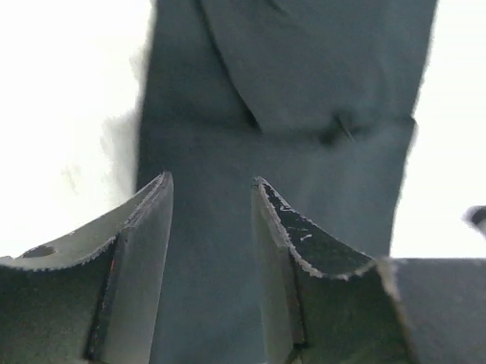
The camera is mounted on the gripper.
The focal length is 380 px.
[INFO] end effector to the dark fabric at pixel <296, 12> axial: 0.14 m
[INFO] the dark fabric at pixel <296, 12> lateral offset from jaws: 0.05 m right
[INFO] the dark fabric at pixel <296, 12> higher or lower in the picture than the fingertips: higher
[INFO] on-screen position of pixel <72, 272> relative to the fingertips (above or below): below
